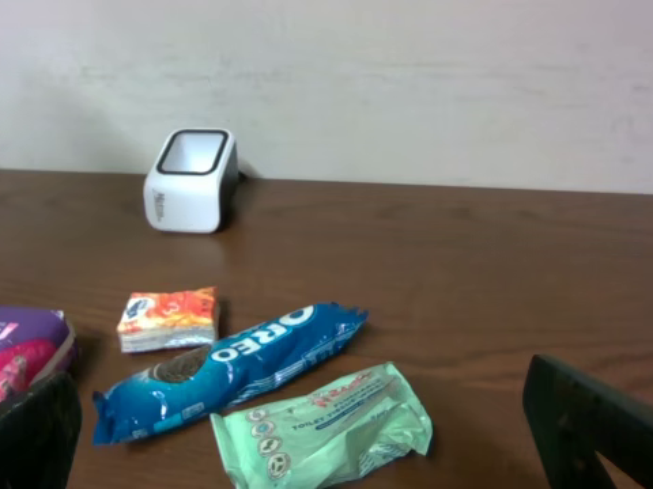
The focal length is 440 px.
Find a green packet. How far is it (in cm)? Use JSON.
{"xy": [312, 440], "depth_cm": 23.5}
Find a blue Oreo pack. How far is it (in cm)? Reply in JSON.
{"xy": [260, 357], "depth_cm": 29.5}
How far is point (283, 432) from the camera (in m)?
0.243
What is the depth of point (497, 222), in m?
0.502
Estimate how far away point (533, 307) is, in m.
0.370
